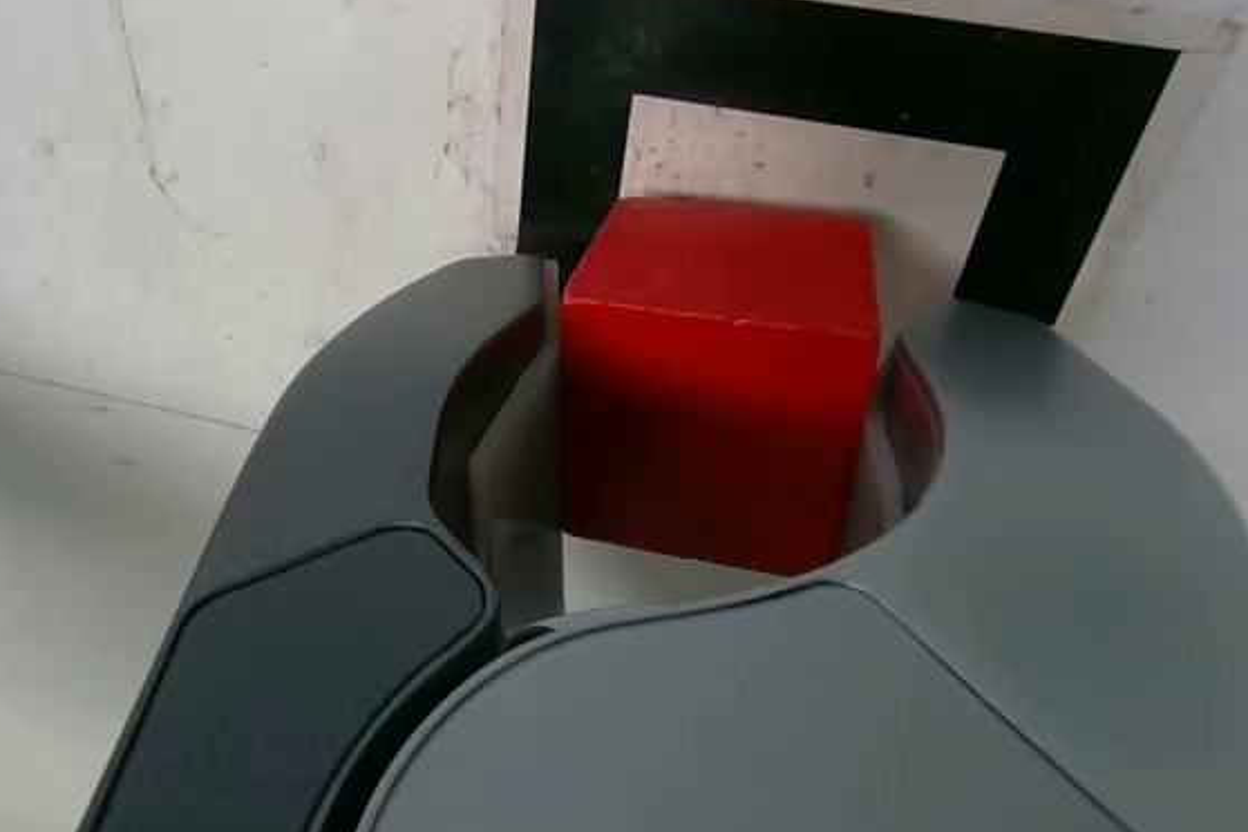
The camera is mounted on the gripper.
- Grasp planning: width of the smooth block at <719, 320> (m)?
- about 0.038 metres
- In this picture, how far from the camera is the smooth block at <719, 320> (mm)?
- about 107 millimetres
